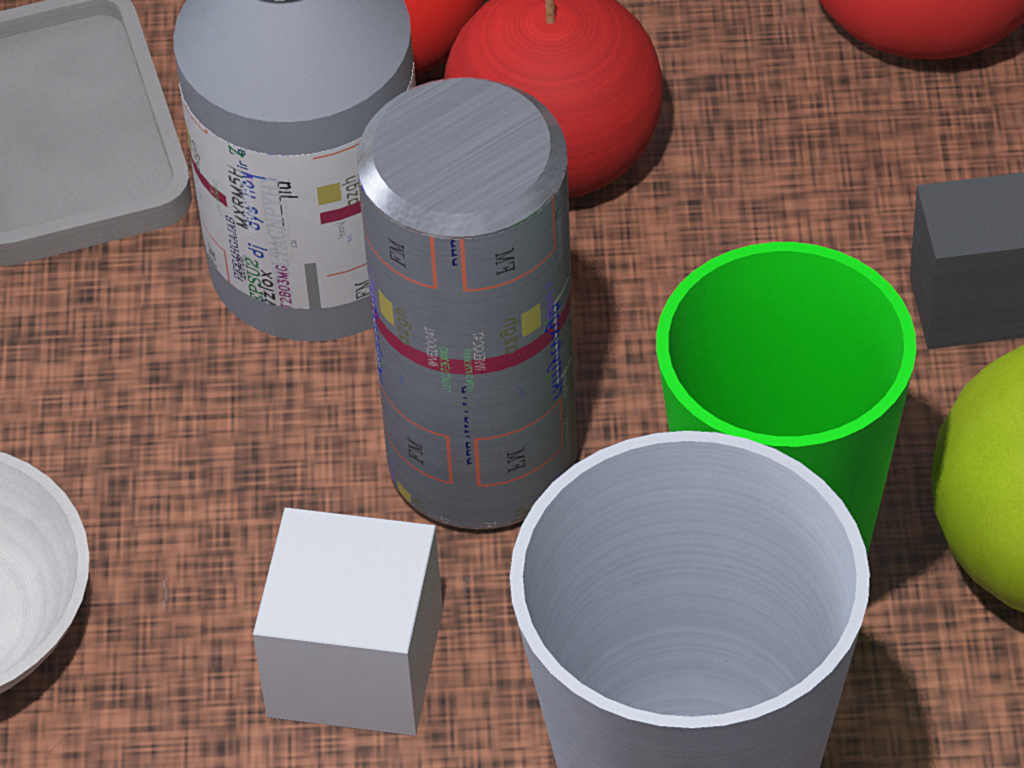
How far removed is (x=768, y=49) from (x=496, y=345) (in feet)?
0.698

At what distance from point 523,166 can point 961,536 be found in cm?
15.5

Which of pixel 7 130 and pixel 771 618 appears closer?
pixel 771 618

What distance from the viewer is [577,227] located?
1.085 meters

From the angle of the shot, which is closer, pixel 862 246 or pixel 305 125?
pixel 305 125

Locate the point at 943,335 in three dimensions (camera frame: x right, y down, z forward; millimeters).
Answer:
(122, -14, 1049)

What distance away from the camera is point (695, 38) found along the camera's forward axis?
112.9cm

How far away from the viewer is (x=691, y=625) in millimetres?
949

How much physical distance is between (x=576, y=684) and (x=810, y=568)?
0.264 ft

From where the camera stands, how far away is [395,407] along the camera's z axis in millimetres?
990

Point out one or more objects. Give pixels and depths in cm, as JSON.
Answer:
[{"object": "cube", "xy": [349, 621], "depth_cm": 95.5}]

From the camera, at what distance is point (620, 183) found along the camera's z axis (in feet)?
3.593

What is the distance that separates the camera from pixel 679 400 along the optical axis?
0.916m

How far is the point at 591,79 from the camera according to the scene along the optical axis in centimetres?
104.9

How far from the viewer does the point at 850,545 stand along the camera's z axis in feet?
2.888

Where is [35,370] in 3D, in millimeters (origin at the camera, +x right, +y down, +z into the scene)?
(-137, -4, 1060)

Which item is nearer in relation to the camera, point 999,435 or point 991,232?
point 999,435

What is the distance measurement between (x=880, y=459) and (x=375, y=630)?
13.7cm
